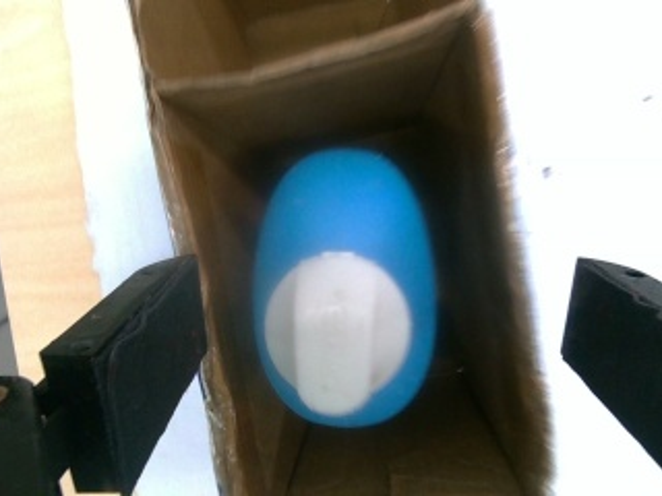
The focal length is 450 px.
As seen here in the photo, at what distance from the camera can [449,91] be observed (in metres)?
0.162

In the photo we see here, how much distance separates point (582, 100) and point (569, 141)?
2.7 cm

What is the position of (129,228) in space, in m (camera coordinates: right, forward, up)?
(-0.139, 0.311, 0.014)

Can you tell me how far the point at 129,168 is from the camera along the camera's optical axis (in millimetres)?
310

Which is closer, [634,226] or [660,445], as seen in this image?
[660,445]

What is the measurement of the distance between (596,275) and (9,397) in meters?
0.100

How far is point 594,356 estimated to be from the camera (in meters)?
0.088

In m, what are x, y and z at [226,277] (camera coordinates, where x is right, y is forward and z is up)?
(-0.036, 0.155, -0.010)

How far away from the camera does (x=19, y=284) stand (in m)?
0.335

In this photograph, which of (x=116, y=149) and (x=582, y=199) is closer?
(x=582, y=199)

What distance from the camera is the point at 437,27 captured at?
124mm

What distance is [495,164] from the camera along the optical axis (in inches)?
4.94

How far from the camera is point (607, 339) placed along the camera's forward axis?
0.276 feet

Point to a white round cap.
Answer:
(342, 323)

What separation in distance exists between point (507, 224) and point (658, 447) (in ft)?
0.215

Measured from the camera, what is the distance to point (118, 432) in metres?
0.066

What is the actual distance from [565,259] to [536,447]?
0.613 feet

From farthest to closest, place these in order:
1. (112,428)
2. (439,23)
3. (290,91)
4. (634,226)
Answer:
(634,226)
(290,91)
(439,23)
(112,428)
